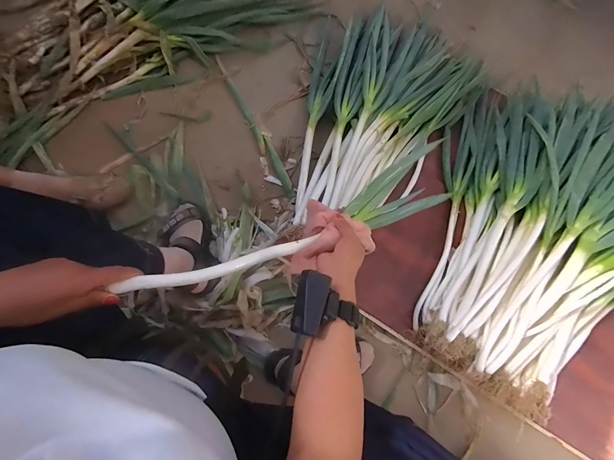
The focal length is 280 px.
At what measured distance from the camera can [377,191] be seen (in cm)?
49.9

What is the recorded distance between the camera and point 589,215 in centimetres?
59.0

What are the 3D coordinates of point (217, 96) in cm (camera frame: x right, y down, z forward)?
(-25.9, -38.7, 82.2)

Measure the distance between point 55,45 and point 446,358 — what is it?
4.055 feet

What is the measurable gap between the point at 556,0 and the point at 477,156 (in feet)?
2.762

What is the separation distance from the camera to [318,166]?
69.6cm

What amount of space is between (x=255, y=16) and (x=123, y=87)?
1.457ft

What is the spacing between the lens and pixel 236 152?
0.785 meters

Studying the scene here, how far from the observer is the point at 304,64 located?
33.79 inches

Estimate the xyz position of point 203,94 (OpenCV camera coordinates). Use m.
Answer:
(-0.302, -0.397, 0.835)

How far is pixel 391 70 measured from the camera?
771 millimetres

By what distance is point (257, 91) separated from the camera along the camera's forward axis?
81.8 cm

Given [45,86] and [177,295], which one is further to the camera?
[45,86]

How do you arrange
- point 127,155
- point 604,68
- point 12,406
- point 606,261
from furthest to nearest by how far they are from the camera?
1. point 604,68
2. point 127,155
3. point 606,261
4. point 12,406

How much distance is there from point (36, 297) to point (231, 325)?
403 mm

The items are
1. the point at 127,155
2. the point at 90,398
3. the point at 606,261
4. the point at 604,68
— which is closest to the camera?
the point at 90,398

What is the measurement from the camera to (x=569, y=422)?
2.112ft

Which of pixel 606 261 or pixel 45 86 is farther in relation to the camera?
pixel 45 86

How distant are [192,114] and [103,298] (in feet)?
2.228

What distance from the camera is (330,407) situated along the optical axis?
0.918ft

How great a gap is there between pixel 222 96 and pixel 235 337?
658 mm

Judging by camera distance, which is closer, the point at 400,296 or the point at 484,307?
the point at 484,307

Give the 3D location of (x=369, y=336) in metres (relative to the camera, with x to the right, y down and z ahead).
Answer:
(0.147, 0.252, 0.674)
